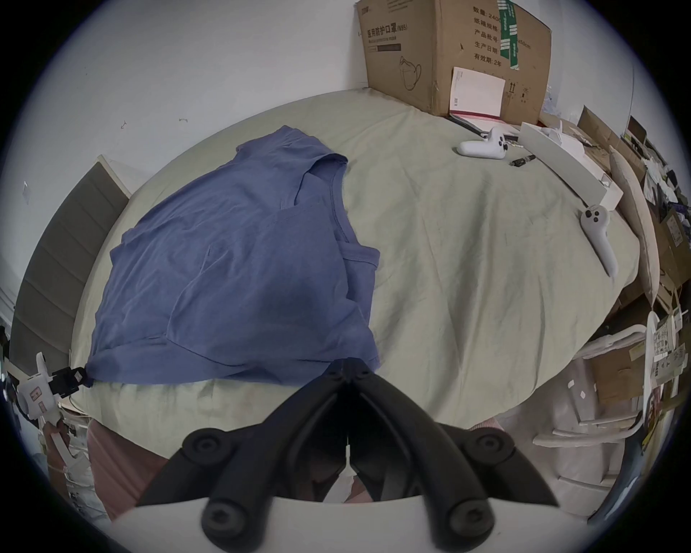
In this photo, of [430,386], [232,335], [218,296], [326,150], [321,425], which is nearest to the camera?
[321,425]

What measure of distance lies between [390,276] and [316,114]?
603 millimetres

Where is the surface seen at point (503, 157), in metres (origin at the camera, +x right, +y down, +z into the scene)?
(0.317, -0.238, 0.282)

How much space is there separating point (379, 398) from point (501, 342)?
0.144 m

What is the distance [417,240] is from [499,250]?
0.098 metres

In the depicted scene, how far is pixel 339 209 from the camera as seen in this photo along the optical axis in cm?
24.2

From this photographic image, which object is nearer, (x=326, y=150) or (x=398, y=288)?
(x=398, y=288)

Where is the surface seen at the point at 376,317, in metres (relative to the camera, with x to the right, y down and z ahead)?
(0.027, 0.035, 0.173)

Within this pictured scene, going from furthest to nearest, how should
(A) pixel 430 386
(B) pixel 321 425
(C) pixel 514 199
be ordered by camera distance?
(C) pixel 514 199
(A) pixel 430 386
(B) pixel 321 425

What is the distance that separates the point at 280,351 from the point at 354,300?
0.255 feet

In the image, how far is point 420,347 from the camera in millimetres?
154

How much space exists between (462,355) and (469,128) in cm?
52.6

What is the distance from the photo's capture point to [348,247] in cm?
20.4

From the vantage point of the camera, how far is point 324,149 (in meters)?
0.319

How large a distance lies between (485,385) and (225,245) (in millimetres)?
319

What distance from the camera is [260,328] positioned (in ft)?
0.559

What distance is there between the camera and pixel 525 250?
7.09 inches

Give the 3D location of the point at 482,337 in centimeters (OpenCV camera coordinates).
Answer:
(11.9, 5.3, 14.7)

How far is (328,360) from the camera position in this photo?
0.508ft

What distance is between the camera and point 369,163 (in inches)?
11.57

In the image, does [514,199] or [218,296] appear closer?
[218,296]

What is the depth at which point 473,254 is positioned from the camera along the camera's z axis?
0.188 m

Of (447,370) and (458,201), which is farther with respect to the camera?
(458,201)
